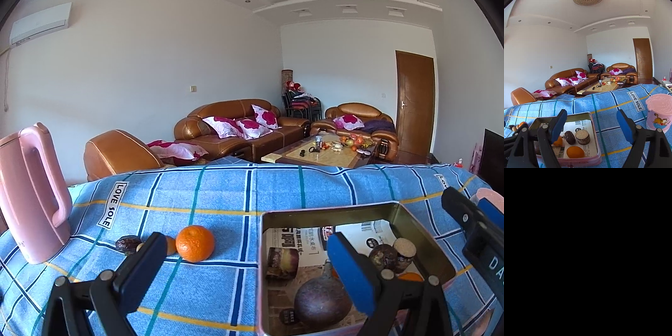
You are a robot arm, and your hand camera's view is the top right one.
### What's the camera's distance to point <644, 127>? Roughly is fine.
The depth is 0.16 m.

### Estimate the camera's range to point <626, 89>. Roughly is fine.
Estimated at 0.31 m.

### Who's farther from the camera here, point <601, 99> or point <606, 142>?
I think point <601, 99>.

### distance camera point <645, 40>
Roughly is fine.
The camera is 2.80 m from point <645, 40>.

